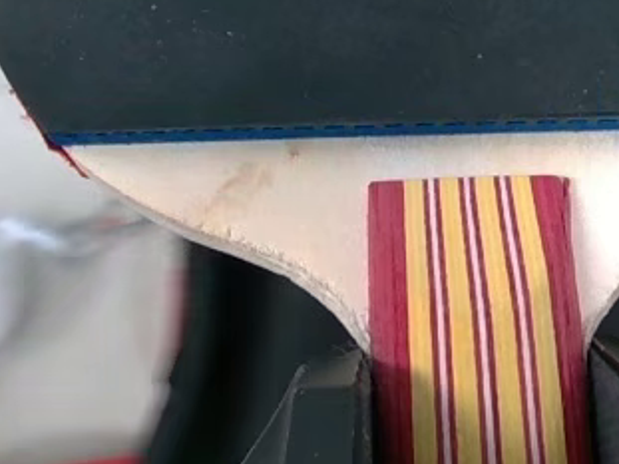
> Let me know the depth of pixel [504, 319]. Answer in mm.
The camera is separated from pixel [504, 319] by 86mm.
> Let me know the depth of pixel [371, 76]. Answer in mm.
The camera is separated from pixel [371, 76] by 109mm.
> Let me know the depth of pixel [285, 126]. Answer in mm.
The camera is separated from pixel [285, 126] by 109mm.
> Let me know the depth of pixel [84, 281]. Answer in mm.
The camera is separated from pixel [84, 281] by 250mm.
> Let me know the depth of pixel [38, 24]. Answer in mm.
The camera is separated from pixel [38, 24] by 116mm.
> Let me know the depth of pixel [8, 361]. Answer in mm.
The camera is separated from pixel [8, 361] by 241mm.
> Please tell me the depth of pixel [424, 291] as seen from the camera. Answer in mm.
The camera depth at pixel [424, 291] is 90mm.
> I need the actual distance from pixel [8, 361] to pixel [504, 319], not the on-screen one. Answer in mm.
Measured point to point, pixel [8, 361] and pixel [504, 319] are 192mm apart.
